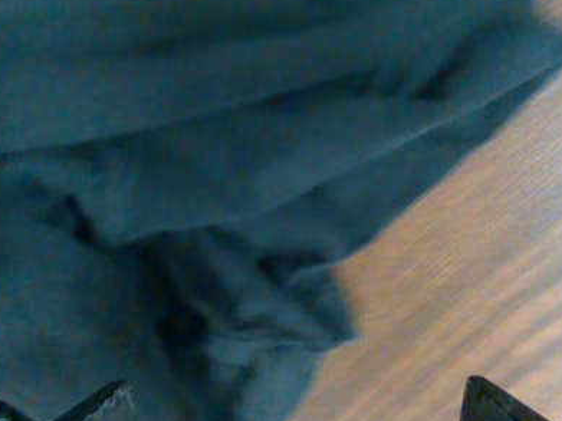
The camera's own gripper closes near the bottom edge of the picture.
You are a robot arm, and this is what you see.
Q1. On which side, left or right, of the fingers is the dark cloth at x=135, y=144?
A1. Left

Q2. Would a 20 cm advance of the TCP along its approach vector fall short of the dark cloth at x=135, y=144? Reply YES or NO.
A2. NO

